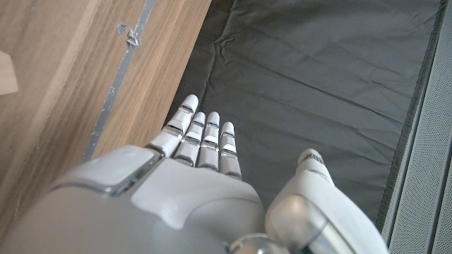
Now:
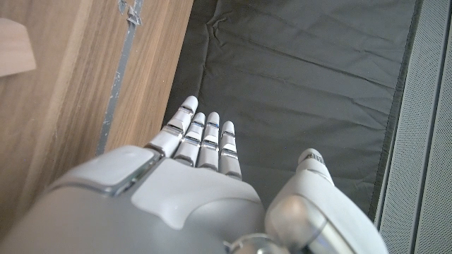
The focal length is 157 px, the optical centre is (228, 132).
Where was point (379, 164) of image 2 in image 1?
[382, 201]
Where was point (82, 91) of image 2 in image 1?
[70, 106]
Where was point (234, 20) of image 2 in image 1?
[241, 41]
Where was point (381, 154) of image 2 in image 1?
[385, 191]
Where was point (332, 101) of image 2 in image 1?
[335, 129]
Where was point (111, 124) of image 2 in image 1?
[101, 135]
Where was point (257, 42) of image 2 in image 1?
[262, 64]
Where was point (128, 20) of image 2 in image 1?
[127, 41]
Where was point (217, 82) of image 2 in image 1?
[218, 98]
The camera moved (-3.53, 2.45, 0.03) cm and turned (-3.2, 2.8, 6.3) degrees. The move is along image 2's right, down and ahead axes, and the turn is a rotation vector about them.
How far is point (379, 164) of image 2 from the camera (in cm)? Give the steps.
Match in image 1: (382, 201)
Lens distortion: small, but non-square pixels can throw off triangulation
Depth by eye ~ 63.5 cm
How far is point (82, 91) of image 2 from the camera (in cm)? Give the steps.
Match in image 1: (70, 106)
Lens distortion: small
Without the rotation = (70, 106) rotated by (3.2, -2.8, -6.3) degrees = (50, 114)
Shift in x = 50 - 82 = -32 px
Pixels from centre = 50 - 228 = -178 px
Depth = (focal length * move right - pixels from centre * move ahead) / shift = (157 * (-3.53) - (-178) * 0.03) / (-32) = (-554.21 - (-5.34)) / (-32) = -548.87 / (-32) = 17.2 cm
